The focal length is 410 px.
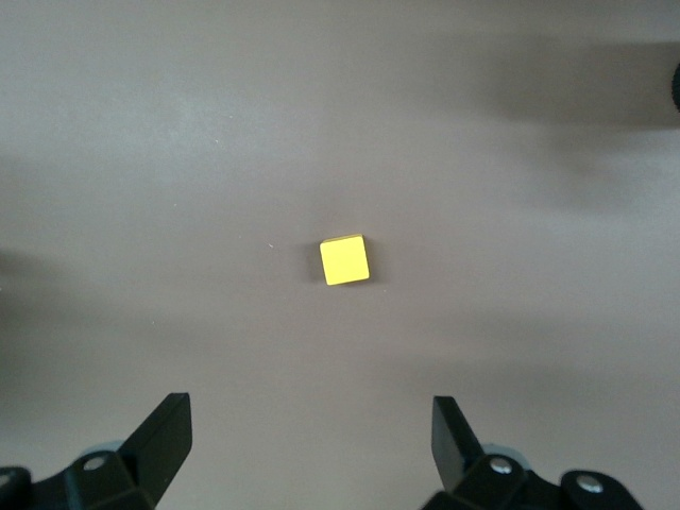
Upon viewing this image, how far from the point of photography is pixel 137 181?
51.6 cm

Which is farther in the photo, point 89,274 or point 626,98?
point 89,274

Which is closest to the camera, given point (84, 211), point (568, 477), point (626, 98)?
point (568, 477)

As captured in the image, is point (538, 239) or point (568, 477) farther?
point (538, 239)

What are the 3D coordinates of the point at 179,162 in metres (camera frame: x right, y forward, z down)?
(-0.204, 0.510, -0.118)

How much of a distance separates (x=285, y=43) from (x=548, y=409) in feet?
1.86

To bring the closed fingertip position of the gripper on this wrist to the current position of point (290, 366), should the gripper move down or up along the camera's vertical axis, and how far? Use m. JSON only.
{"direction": "down", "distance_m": 0.084}

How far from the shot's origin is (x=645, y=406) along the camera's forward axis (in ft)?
1.72

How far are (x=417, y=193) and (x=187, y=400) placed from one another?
1.308ft

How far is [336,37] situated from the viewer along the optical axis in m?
0.48

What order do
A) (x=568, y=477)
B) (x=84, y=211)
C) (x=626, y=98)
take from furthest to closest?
(x=84, y=211) > (x=626, y=98) > (x=568, y=477)

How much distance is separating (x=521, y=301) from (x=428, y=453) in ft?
0.77

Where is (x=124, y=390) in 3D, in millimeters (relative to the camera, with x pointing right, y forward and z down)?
(-295, 553, 181)

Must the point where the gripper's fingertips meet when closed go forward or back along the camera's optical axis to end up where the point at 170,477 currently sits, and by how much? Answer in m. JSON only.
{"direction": "back", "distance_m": 0.032}

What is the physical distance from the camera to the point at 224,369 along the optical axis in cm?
54.3

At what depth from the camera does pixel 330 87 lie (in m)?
0.49

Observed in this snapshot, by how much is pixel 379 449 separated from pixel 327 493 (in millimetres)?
97

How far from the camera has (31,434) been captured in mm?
567

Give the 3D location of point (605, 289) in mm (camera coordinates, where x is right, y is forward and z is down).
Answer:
(327, 509, 41)

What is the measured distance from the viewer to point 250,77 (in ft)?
1.62

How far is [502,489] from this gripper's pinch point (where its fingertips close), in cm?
8.4

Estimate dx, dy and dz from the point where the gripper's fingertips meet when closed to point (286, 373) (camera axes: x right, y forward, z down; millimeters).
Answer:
(-63, 376, 94)

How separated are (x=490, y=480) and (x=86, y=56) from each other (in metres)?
0.61

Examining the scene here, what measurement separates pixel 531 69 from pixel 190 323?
52.5cm

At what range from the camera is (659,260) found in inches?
19.75

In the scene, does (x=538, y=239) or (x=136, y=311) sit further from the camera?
(x=136, y=311)

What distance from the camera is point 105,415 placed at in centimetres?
55.9
